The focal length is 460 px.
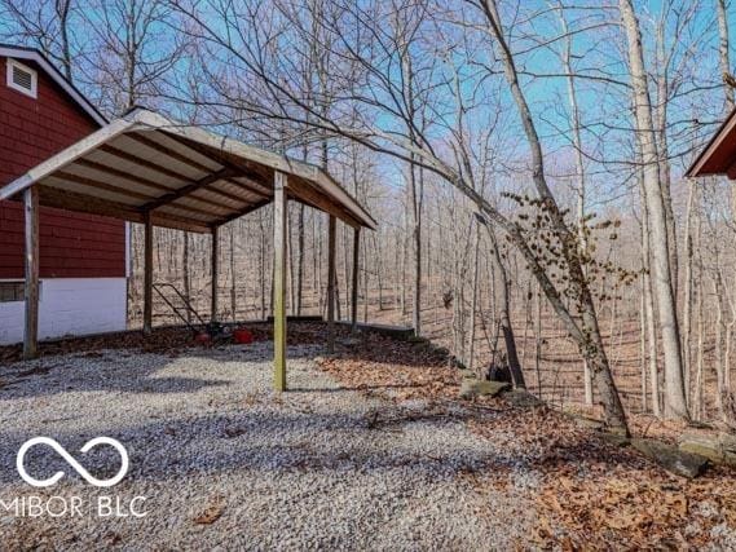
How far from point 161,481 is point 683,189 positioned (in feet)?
63.1

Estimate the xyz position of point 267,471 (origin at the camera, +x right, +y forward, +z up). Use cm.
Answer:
(-68, 312, -132)

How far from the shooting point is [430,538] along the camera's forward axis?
2437 mm

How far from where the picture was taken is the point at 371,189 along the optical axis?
23.9 m

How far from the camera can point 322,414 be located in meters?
4.25

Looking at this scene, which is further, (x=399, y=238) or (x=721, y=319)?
(x=399, y=238)

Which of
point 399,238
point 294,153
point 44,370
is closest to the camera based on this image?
point 44,370

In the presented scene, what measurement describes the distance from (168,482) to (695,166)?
5.92 meters

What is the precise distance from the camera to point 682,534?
8.13 ft

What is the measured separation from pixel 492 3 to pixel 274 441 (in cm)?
433

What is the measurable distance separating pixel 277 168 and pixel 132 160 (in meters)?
2.69

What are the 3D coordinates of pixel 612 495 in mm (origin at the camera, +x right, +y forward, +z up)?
(1537, 2887, -1381)

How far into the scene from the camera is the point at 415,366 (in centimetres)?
657

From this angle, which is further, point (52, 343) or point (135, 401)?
point (52, 343)

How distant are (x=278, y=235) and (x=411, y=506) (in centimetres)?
307

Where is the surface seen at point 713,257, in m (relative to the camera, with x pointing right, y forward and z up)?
(12.09, 16.05, 0.63)

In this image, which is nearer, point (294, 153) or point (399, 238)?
point (294, 153)

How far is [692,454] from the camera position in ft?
11.4

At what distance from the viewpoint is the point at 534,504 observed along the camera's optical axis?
277cm

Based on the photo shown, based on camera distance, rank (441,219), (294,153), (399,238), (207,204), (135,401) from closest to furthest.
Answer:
(135,401)
(207,204)
(294,153)
(441,219)
(399,238)

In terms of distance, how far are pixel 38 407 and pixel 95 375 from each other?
1173mm

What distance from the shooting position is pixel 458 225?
67.7 ft

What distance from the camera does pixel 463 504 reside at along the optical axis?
2761 mm
